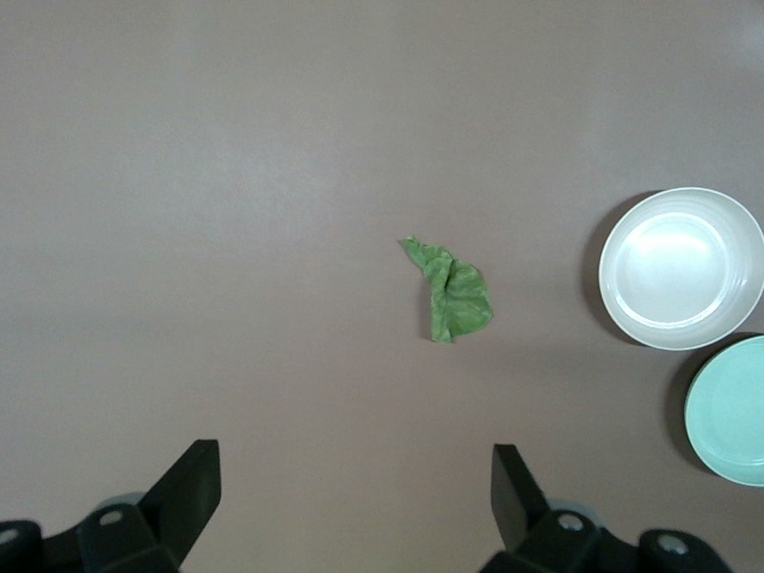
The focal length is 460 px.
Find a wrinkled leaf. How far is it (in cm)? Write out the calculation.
Location: (460, 307)
Opposite edges: (438, 246), (466, 334)
Size in the image = sqrt((466 - 438)^2 + (334 - 246)^2) = 92 px
Physical size ≈ 11.8 cm
Distance from the camera = focal length * physical size / size in the image = 460 * 11.8 / 92 = 59.0 cm
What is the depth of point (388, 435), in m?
0.625
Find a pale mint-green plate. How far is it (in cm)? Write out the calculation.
Location: (725, 399)
Opposite edges: (724, 350), (724, 476)
Size in the image = 476 - 350 = 126 px
Physical size ≈ 16.7 cm
Distance from the camera = focal length * physical size / size in the image = 460 * 16.7 / 126 = 61.0 cm
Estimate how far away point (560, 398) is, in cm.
60.7
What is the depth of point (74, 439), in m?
0.648
